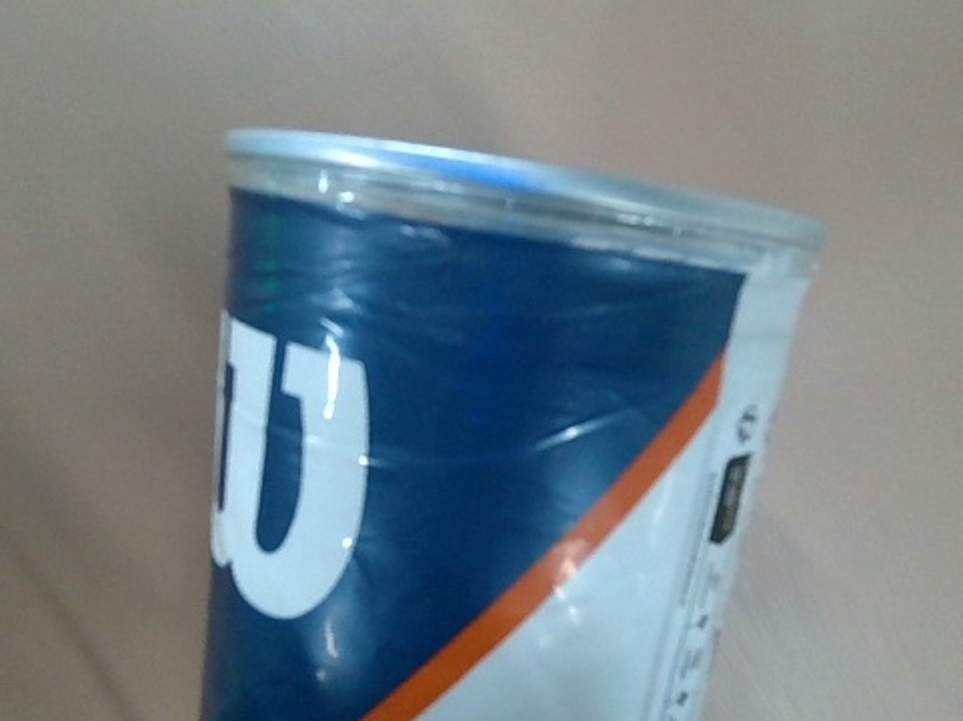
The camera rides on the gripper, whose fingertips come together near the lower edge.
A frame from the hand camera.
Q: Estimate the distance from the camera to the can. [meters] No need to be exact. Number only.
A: 0.08
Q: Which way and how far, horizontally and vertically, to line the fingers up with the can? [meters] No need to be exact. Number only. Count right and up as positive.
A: [0.01, 0.07]
